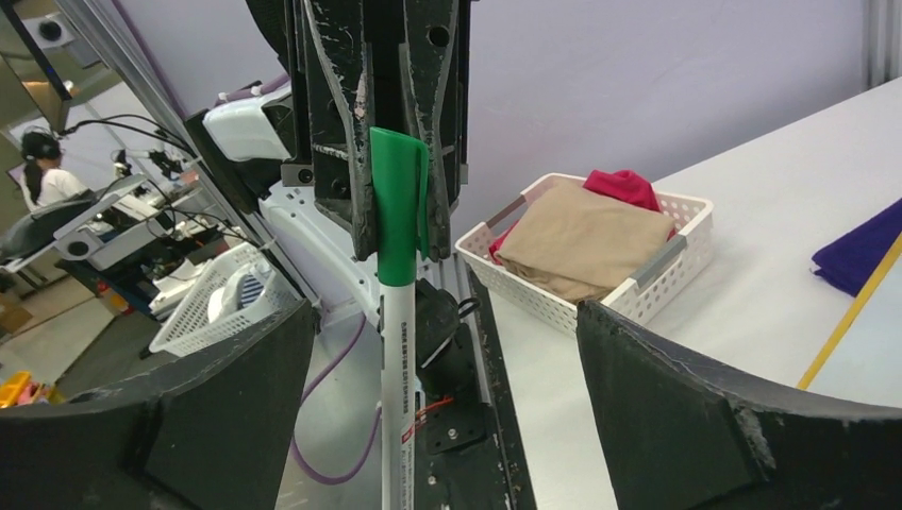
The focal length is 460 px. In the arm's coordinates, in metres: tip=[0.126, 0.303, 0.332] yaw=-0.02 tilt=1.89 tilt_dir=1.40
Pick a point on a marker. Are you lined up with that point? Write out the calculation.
Marker: pixel (397, 267)
Going straight down, the gripper lands at: (443, 308)
Gap right in the picture ≈ -0.001 m
Gap up in the picture ≈ -0.015 m, after correcting for the viewing angle (in raw pixels, the point is above the landing spot)
Picture right, in the arm's axes = (cos(yaw), sin(yaw)) = (cos(-0.02), sin(-0.02)) = (1.000, -0.020)
Picture up, in the arm's axes = (-sin(yaw), cos(yaw)) = (0.020, 1.000)
Move = gap right × picture right + gap up × picture up = -0.001 × (1.000, -0.020) + (-0.015) × (0.020, 1.000) = (-0.001, -0.015) m
Target = tip + move = (0.126, 0.303) + (-0.001, -0.015) = (0.125, 0.288) m
Distance to move = √((-0.001)² + (-0.015)²) = 0.015 m
Lined up (within 0.02 m)? 0.015 < 0.02, so yes
